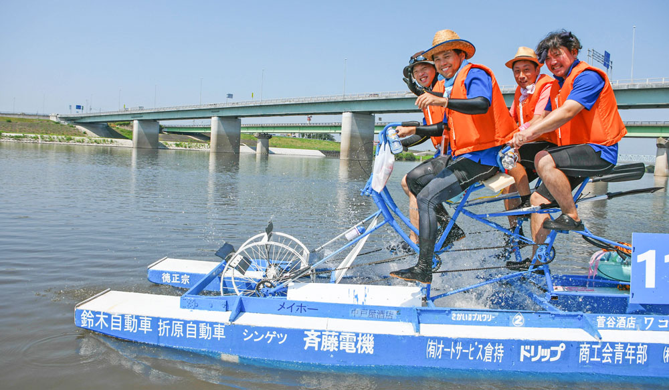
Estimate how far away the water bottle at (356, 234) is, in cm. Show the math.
Edge pixels: (345, 238), (364, 227)
Actual size: about 25.4 cm
Size in the image = sqrt((364 - 345)^2 + (238 - 227)^2) = 22 px
Focal length: about 470 px
Distance from the camera = focal length * actual size / size in the image = 470 * 25.4 / 22 = 542.6 cm
